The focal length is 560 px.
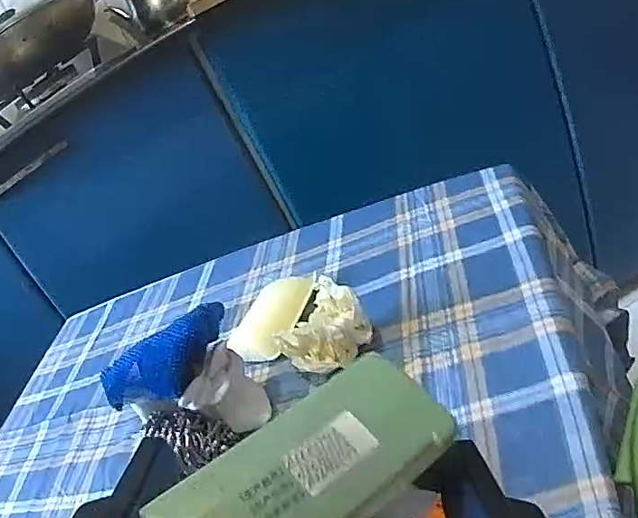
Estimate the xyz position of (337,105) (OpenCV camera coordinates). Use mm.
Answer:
(25, -208, 732)

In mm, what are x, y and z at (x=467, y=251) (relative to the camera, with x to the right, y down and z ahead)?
(112, -7, 411)

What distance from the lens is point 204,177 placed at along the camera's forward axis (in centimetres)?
74.4

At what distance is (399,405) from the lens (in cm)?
9.8

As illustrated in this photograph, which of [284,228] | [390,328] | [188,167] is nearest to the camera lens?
[390,328]

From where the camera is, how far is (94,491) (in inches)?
14.65

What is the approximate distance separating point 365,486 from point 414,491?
0.044 ft

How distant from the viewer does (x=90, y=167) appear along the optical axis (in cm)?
70.4

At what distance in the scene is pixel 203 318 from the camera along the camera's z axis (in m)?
0.32

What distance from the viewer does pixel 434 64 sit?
2.397 ft

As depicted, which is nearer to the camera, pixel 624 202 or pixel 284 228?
pixel 284 228

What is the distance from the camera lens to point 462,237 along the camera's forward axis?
42.9 centimetres

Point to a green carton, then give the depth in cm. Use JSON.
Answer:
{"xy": [299, 506], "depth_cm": 8.8}

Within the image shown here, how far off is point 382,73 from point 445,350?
1.627 ft

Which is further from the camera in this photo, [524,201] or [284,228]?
[284,228]

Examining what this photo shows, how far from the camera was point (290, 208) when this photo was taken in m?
0.79

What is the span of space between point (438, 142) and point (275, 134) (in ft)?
0.77

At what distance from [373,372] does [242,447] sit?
2.8cm
